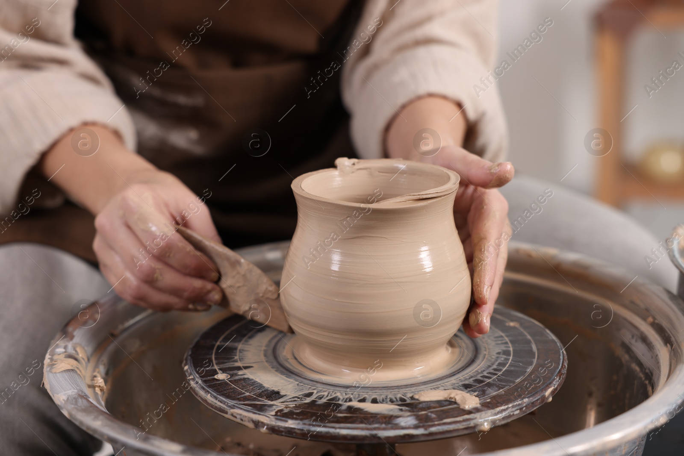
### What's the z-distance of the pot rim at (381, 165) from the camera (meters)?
0.714

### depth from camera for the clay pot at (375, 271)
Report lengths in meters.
0.629

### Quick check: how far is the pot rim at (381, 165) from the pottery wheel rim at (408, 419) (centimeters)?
20.5

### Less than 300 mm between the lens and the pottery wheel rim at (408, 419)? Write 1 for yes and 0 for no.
0

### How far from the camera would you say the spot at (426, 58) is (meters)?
0.908

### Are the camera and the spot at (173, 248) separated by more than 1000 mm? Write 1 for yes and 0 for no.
0

